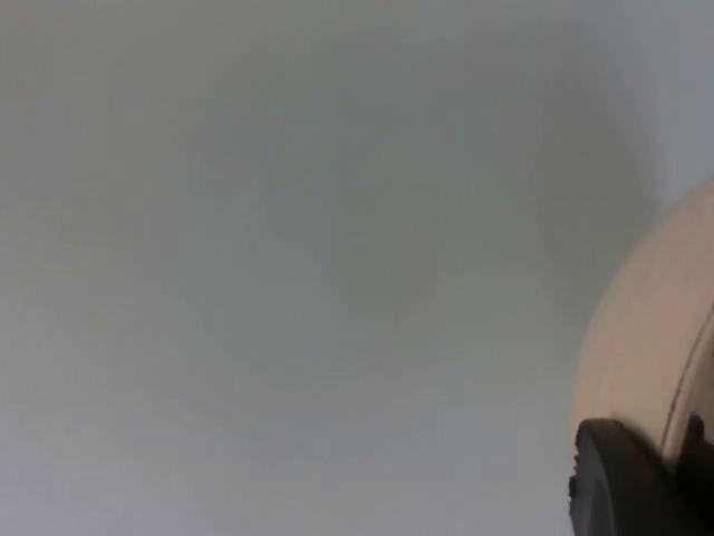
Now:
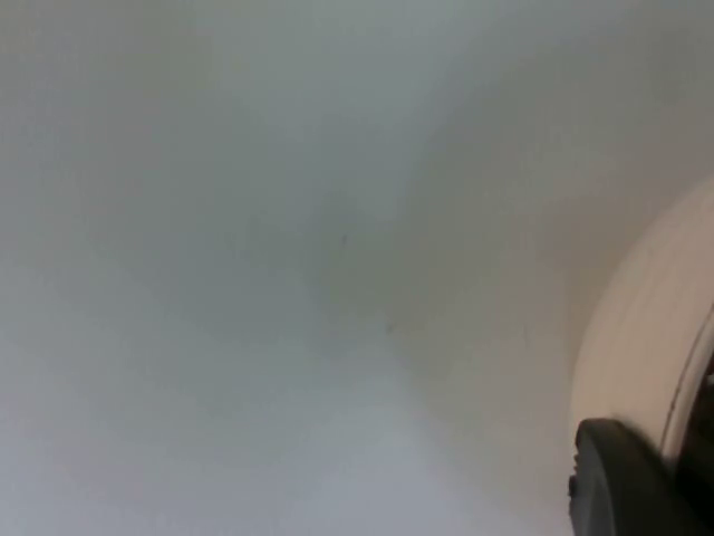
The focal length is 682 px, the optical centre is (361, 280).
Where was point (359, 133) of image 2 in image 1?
[258, 168]
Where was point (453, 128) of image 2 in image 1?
[330, 162]
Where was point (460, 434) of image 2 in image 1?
[351, 396]
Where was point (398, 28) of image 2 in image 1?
[283, 90]
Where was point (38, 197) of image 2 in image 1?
[11, 225]
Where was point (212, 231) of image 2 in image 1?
[147, 246]
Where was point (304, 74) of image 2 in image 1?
[213, 126]
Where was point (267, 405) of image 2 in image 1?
[196, 380]
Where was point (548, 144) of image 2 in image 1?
[403, 171]
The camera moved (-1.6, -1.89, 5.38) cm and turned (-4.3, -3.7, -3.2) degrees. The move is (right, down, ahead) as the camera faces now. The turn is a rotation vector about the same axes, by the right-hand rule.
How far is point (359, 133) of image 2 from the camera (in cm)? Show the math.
In image 1: (258, 168)
Lens distortion: small
With the camera's turn undone = (258, 168) rotated by (4.3, 3.7, 3.2) degrees = (309, 111)
Shift in x = 309 - 359 = -50 px
Pixels from centre = 309 - 361 = -52 px
Depth = (focal length × move right - pixels from centre × move ahead) / shift = (682 × (-1.6) - (-52) × 5.38) / (-50) = (-1091.2 - (-279.76)) / (-50) = -811.44 / (-50) = 16.2 cm
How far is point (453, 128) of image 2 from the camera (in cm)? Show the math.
In image 1: (330, 162)
Lens distortion: small
With the camera's turn undone = (330, 162) rotated by (4.3, 3.7, 3.2) degrees = (382, 108)
Shift in x = 382 - 453 = -71 px
Pixels from centre = 382 - 361 = 21 px
Depth = (focal length × move right - pixels from centre × move ahead) / shift = (682 × (-1.6) - 21 × 5.38) / (-71) = (-1091.2 - 112.98) / (-71) = -1204.18 / (-71) = 17.0 cm
